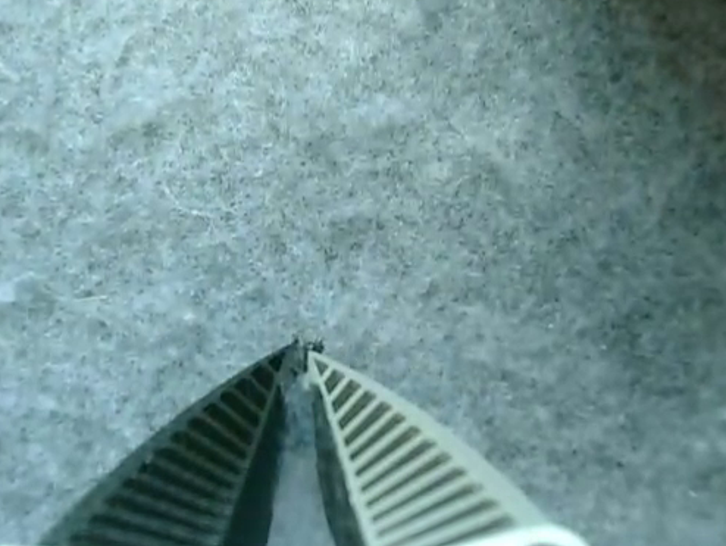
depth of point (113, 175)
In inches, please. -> 5.6 inches.
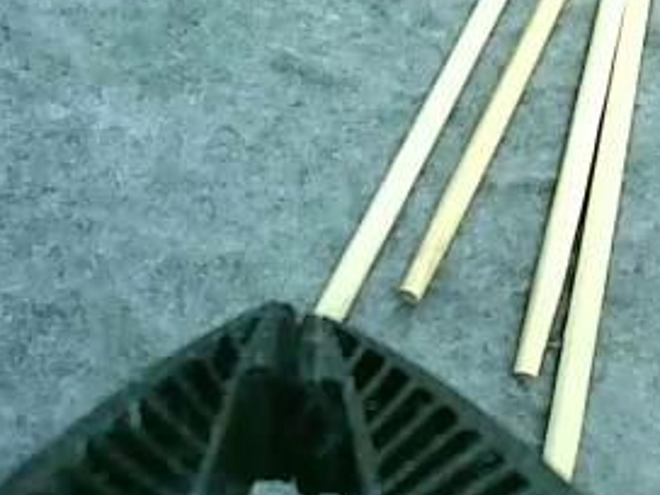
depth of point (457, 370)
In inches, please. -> 7.9 inches.
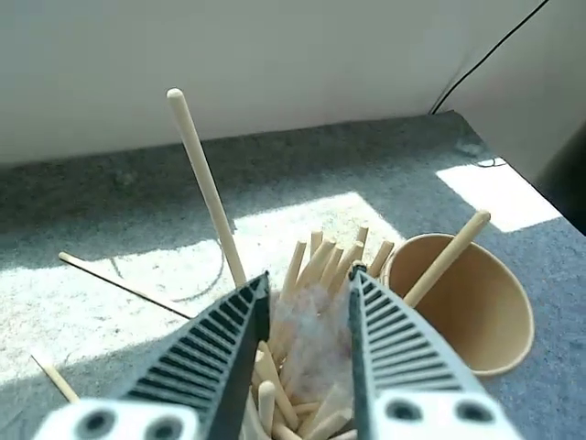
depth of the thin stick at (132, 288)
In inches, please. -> 14.4 inches.
